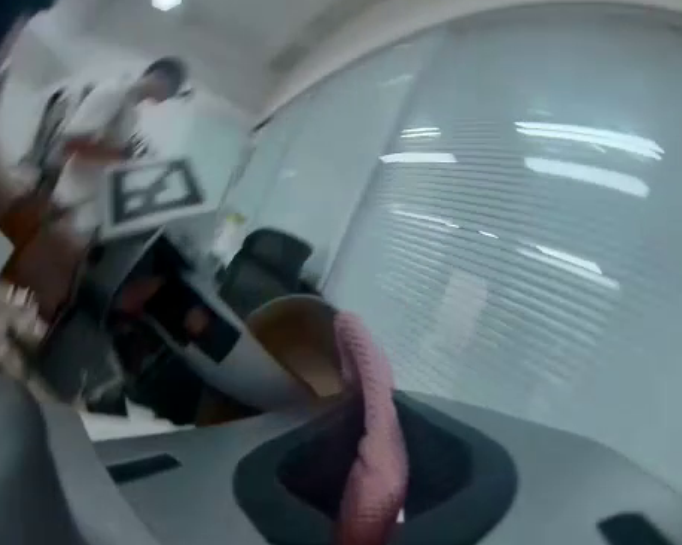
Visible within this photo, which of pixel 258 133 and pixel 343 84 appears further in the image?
pixel 258 133

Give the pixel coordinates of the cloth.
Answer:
(370, 447)

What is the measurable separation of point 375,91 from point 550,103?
0.752 metres

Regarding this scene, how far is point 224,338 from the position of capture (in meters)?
0.102

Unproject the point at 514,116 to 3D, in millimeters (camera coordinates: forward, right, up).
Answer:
(387, 405, 395)

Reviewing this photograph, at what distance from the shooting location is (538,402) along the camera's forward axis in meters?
0.254

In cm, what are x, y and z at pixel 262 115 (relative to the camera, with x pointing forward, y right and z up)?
(278.5, -115.1, 216.4)

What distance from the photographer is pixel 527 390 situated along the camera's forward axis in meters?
0.274

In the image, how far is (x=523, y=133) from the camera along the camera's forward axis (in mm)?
367

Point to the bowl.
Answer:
(289,334)

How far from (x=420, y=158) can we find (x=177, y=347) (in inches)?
26.56

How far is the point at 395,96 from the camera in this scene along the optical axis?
74.3cm

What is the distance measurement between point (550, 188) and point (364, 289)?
1.682 feet

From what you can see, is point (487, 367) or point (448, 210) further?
point (448, 210)

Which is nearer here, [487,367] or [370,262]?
[487,367]

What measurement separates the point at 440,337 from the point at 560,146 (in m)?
0.496

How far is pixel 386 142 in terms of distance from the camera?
2.320ft

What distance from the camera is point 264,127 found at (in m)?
2.554

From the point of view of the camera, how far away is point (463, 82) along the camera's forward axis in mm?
516
